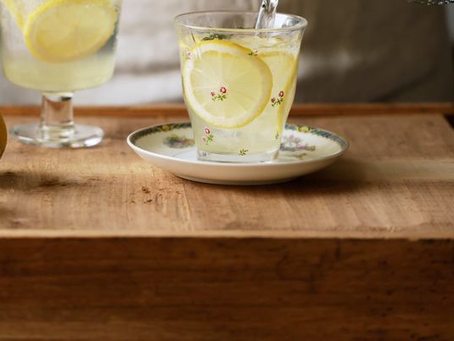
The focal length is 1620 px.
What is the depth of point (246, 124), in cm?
102.7
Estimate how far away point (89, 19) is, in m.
1.105
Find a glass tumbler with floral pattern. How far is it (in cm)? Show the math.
Pixel: (238, 82)
Edges: (237, 13), (240, 161)
Size in pixels = √((240 - 237)² + (161 - 13)²) = 148 px
Real size ≈ 9.4 cm
Depth = focal length × real size / size in pixels = 1620 × 9.4 / 148 = 102.9 cm
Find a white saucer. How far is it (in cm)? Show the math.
Pixel: (283, 169)
Edges: (131, 149), (337, 157)
Size in pixels = √((337 - 131)² + (157 - 149)²) = 206 px
Real size ≈ 13.4 cm
Depth = focal length × real size / size in pixels = 1620 × 13.4 / 206 = 105.4 cm
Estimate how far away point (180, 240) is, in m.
0.917
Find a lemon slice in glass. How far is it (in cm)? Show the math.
Pixel: (70, 27)
Edges: (25, 42), (116, 12)
Size in pixels = √((116 - 25)² + (42 - 12)²) = 96 px
Real size ≈ 6.6 cm
Depth = focal length × real size / size in pixels = 1620 × 6.6 / 96 = 111.4 cm
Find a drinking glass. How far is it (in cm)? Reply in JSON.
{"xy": [58, 32], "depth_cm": 110.2}
